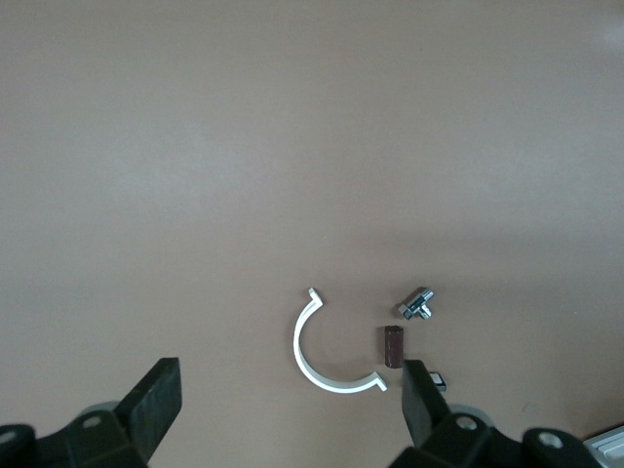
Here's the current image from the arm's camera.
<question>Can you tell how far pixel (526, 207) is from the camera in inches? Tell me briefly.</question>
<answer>Pixel (526, 207) sits 23.4 in from the camera.</answer>
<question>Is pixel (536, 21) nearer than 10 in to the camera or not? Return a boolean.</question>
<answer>false</answer>
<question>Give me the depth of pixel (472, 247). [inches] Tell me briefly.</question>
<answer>The depth of pixel (472, 247) is 23.6 in.</answer>
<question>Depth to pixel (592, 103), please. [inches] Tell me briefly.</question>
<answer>Looking through the camera, pixel (592, 103) is about 22.9 in away.</answer>
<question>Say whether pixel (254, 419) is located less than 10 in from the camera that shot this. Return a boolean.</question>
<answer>false</answer>
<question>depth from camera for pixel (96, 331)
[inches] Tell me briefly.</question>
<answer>The range from the camera to pixel (96, 331) is 23.8 in.</answer>
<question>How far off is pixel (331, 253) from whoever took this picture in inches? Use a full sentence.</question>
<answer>From the look of it, pixel (331, 253) is 23.6 in from the camera.</answer>
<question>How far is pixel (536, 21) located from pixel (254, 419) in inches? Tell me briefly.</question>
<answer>Straight-line distance, pixel (536, 21) to pixel (254, 419): 30.2 in.</answer>
